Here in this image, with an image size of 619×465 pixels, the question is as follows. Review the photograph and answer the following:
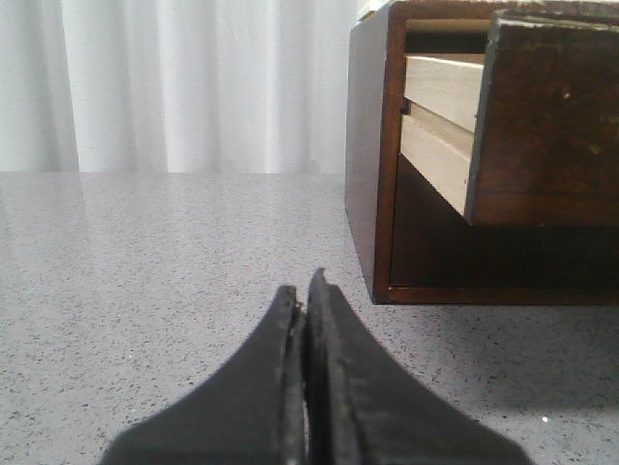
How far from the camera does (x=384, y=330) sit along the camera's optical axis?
32.0cm

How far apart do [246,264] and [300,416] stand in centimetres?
34.8

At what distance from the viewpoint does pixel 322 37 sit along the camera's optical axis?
0.71m

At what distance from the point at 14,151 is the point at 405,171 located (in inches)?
26.92

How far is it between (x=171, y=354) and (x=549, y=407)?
0.22 metres

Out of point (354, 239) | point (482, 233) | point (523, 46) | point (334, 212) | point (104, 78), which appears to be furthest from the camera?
point (104, 78)

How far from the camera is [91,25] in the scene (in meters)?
0.69

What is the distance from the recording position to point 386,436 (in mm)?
59

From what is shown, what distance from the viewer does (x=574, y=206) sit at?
0.19 meters

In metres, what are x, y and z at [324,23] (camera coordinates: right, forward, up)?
(0.021, 0.700, 0.275)

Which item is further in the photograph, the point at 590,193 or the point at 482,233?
the point at 482,233

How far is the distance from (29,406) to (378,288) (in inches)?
8.88

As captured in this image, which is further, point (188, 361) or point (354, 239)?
point (354, 239)

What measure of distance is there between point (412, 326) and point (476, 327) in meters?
0.04

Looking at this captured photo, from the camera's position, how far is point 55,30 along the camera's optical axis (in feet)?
2.31

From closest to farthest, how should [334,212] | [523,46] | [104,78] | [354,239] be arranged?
[523,46] < [354,239] < [334,212] < [104,78]

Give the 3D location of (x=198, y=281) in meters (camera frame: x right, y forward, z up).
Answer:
(-0.091, 0.389, -0.058)

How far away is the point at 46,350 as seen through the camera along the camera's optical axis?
297 mm

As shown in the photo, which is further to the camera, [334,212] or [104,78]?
[104,78]

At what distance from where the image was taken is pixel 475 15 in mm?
293

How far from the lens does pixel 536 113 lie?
0.582 ft

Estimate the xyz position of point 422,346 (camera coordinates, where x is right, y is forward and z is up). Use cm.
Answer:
(7.1, 30.3, -8.6)

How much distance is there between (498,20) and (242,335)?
23.5 cm
